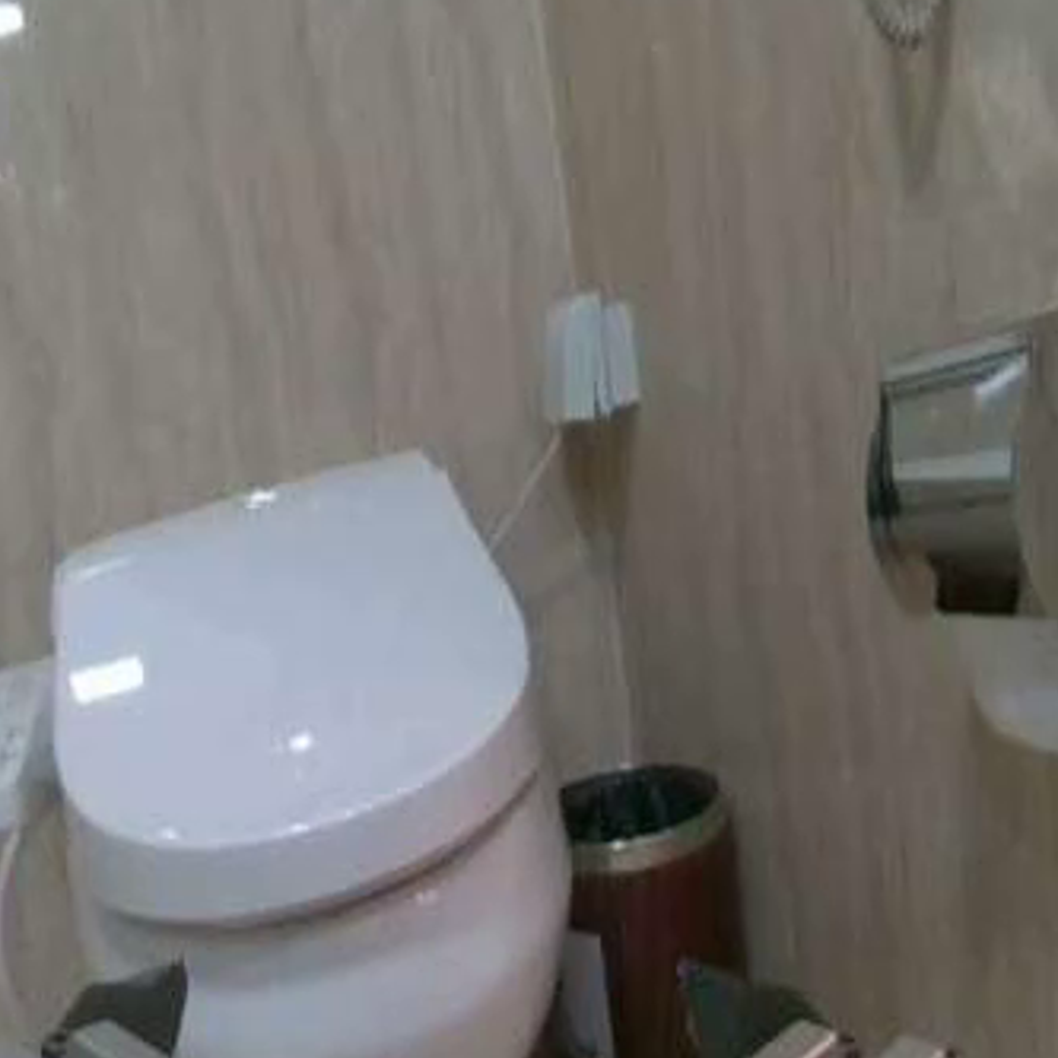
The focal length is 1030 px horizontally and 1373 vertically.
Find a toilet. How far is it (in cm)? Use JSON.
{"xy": [312, 792], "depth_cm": 61.0}
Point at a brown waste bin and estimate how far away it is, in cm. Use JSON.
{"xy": [614, 967], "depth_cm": 107.6}
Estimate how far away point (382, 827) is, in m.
0.59
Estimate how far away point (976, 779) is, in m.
0.76
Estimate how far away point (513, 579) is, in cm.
131.7
